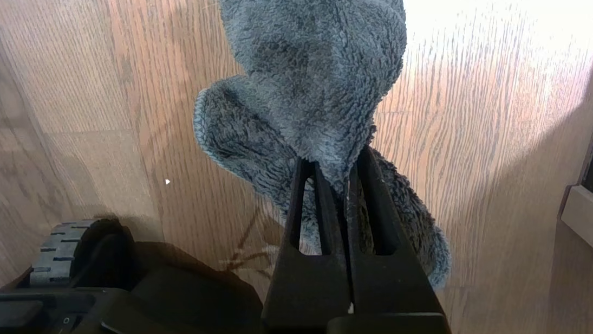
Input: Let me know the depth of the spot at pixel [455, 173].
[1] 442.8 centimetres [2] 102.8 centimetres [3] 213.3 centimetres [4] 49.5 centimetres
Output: [4] 49.5 centimetres
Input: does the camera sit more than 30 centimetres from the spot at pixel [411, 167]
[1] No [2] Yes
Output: [2] Yes
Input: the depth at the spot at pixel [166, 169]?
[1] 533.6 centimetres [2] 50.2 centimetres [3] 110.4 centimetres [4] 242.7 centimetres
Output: [2] 50.2 centimetres
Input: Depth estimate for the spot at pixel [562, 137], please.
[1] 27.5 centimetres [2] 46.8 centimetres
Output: [2] 46.8 centimetres
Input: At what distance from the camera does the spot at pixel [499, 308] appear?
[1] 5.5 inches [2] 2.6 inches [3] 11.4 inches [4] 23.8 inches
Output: [4] 23.8 inches
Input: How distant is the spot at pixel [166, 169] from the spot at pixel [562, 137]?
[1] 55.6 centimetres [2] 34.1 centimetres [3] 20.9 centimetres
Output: [1] 55.6 centimetres
